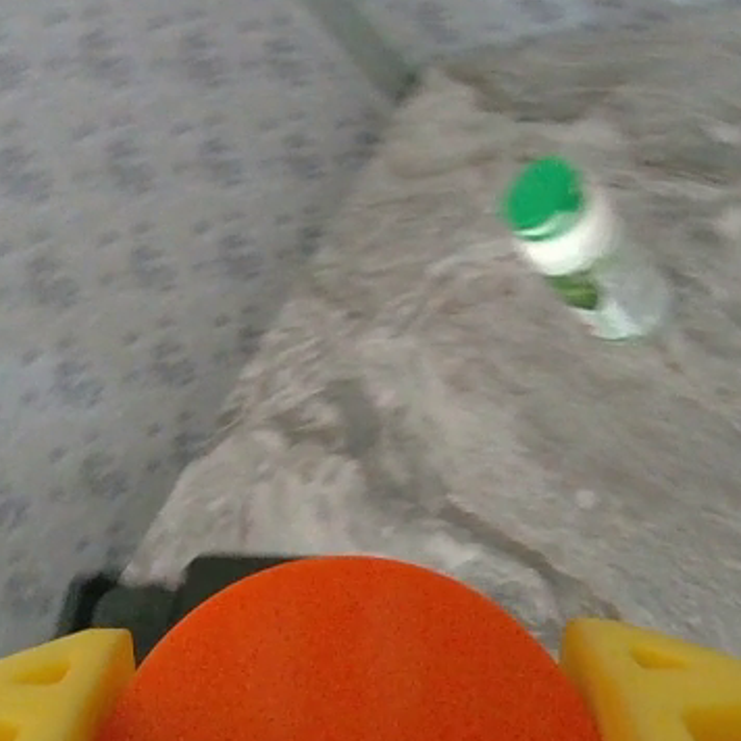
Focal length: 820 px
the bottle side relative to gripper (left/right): right
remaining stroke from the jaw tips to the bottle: 31 centimetres
